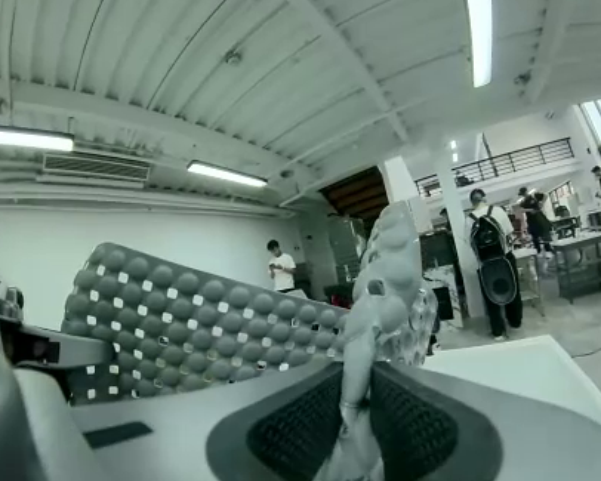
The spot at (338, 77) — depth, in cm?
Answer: 190.9 centimeters
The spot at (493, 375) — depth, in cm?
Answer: 51.8 centimeters
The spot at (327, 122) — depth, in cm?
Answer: 259.8 centimeters
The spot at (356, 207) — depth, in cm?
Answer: 457.2 centimeters
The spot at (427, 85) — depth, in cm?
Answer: 194.7 centimeters
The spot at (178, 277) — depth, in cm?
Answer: 23.6 centimeters
